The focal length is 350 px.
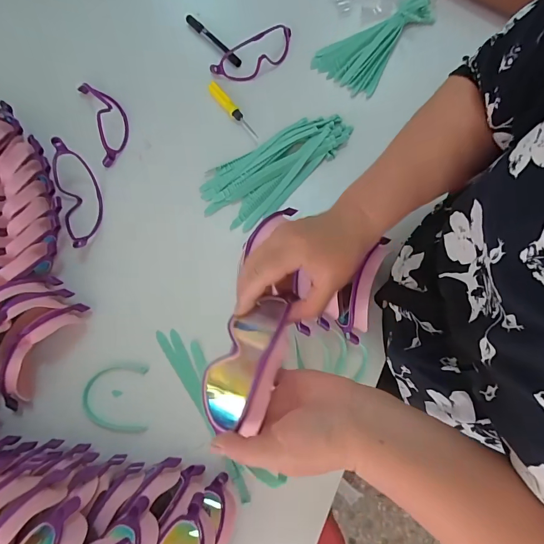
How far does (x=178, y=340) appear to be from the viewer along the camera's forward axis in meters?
0.498

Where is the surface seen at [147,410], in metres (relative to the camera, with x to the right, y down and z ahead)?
(-0.172, 0.190, 0.479)

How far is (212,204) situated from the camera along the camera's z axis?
0.540 meters

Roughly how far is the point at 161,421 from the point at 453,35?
80.3 cm

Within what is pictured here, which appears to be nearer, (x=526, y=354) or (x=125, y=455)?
(x=526, y=354)

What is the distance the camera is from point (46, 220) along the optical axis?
50.1 cm

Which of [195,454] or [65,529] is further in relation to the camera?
[195,454]

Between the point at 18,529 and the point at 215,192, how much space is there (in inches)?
18.00

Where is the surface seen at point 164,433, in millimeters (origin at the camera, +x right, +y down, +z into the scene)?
(-143, 215, 465)

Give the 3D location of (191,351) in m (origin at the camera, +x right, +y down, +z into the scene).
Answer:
(-0.114, 0.112, 0.490)

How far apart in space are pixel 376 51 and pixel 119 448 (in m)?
0.724

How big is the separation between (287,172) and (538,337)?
422 millimetres

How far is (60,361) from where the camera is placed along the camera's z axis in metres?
0.495

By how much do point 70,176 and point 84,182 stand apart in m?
0.025

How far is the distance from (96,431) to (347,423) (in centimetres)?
37.0

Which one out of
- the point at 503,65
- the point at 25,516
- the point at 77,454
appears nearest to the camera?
the point at 503,65

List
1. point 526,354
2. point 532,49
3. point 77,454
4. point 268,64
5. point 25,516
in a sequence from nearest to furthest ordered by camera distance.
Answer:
point 526,354 < point 532,49 < point 25,516 < point 77,454 < point 268,64

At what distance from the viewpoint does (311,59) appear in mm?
610

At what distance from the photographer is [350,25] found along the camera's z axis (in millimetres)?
623

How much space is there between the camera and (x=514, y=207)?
8.72 inches

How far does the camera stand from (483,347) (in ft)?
0.804

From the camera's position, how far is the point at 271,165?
21.45 inches

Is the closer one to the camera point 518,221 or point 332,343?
point 518,221
